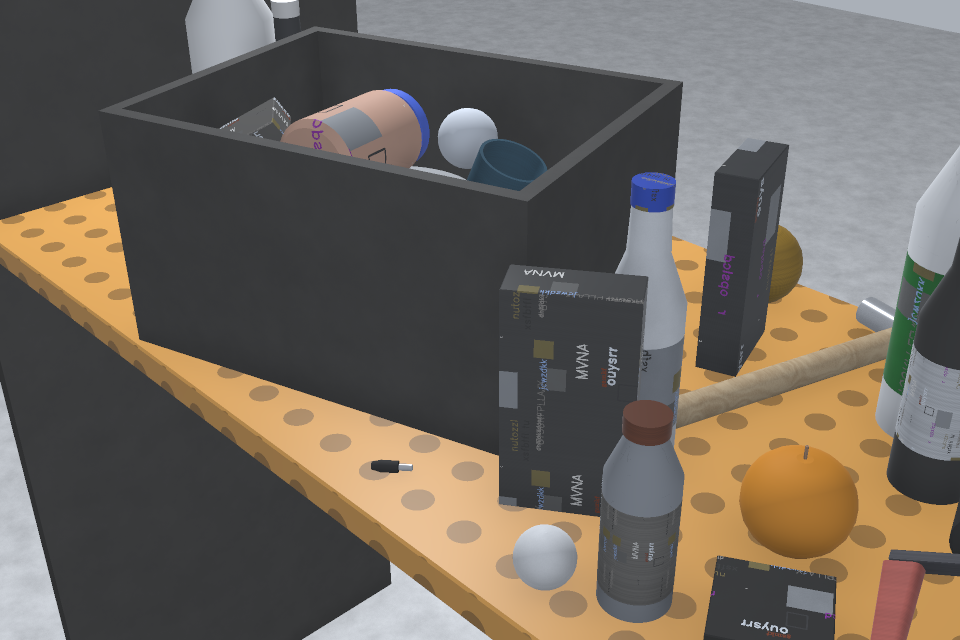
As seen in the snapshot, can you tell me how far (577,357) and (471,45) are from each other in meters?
4.466

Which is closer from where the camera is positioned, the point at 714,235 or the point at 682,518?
the point at 682,518

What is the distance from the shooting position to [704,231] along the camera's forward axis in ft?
10.882

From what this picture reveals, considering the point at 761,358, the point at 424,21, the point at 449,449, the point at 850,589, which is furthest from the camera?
the point at 424,21

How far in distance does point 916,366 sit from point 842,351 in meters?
0.173

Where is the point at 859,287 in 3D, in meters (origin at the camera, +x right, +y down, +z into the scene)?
(1.007, -0.086, 3.003)

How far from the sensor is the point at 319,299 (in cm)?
90.8

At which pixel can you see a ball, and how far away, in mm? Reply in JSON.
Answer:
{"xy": [465, 136], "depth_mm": 1038}

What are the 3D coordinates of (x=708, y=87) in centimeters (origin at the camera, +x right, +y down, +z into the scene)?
(90.7, -92.3, 449.5)

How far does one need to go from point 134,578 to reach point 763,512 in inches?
44.09

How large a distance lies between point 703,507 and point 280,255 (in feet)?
1.257

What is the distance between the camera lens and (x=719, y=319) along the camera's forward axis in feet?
3.165

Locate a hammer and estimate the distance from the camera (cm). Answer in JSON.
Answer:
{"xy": [793, 369], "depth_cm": 94.8}

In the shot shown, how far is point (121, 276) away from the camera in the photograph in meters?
1.160

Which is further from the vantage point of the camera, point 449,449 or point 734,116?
point 734,116

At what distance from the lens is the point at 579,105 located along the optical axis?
104.1 centimetres

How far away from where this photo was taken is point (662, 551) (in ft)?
2.301

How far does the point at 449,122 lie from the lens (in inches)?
41.21

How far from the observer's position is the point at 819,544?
2.443 feet
